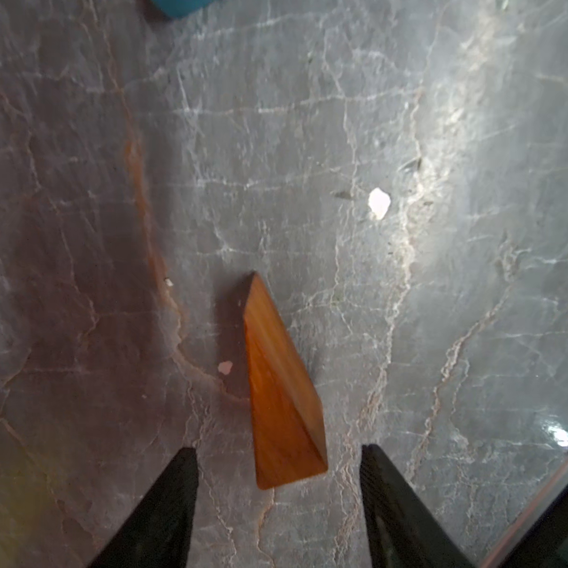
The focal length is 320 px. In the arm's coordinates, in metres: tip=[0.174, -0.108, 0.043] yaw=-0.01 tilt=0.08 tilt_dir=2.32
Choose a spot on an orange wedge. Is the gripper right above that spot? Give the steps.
Orange wedge: at (280, 393)
Spot straight below the gripper: (280, 449)
Offset right in the image ≈ 0.000 m
Offset up in the image ≈ 0.020 m
Image right, in the arm's axes = (cos(yaw), sin(yaw)) = (cos(-0.01), sin(-0.01)) = (1.000, -0.010)
Image up, in the arm's axes = (-sin(yaw), cos(yaw)) = (0.010, 1.000)
Move = offset right × image right + offset up × image up = 0.000 × (1.000, -0.010) + 0.020 × (0.010, 1.000) = (0.000, 0.020) m
Goal = tip + move = (0.174, -0.108) + (0.000, 0.020) = (0.174, -0.088) m
Length of the move = √(0.000² + 0.020²) = 0.02000 m
Lined up (within 0.02 m)? 0.02000 ≥ 0.02, so no
